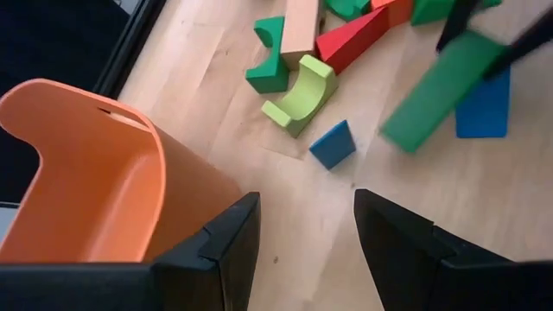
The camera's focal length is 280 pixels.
Would pushing the red block seen at (344,42) to the left, as seen from the camera, move it toward the green bar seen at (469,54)?
no
To push the green bar away from the blue block seen at (333,147), which side of the green bar does my hand go on, right or left, from the camera's view?
left
Would panning the wrist camera slightly left bring the orange bin seen at (125,193) nearer the image centre?
yes
